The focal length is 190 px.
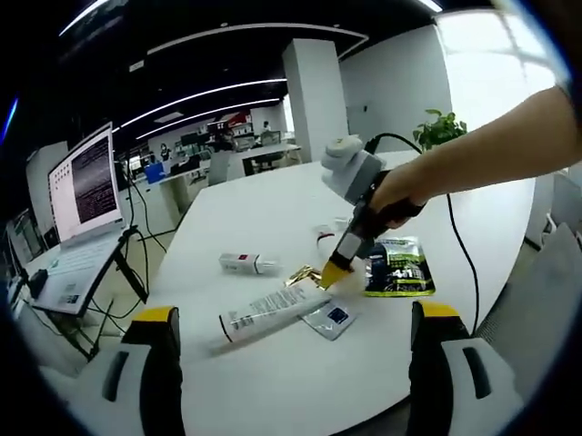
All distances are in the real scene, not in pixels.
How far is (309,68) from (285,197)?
2.773 meters

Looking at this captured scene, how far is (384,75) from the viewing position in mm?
2278

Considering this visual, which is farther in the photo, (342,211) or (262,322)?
(342,211)

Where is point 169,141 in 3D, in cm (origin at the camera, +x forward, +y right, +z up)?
(469.6, -389.4, 235.6)

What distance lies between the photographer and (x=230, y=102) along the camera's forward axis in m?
4.898

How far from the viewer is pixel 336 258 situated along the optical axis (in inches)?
9.80

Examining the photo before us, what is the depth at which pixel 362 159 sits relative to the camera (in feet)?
0.681

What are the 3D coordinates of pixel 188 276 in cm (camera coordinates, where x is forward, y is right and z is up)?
(35.0, -22.6, -12.6)

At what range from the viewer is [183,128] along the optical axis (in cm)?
473.3

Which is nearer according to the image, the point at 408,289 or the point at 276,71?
the point at 408,289

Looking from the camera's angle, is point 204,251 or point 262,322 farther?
point 204,251

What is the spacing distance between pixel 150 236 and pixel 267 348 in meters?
2.839

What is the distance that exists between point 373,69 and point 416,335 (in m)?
3.766

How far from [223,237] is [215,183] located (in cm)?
173.7

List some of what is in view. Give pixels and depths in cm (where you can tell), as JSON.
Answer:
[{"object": "laptop", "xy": [77, 200]}, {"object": "tube", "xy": [268, 309], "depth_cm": 23.6}, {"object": "small blue sachet", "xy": [331, 316], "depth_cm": 23.5}]

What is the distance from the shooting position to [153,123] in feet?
13.691

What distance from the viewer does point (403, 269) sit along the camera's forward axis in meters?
0.283

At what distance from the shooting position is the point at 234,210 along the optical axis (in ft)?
2.128
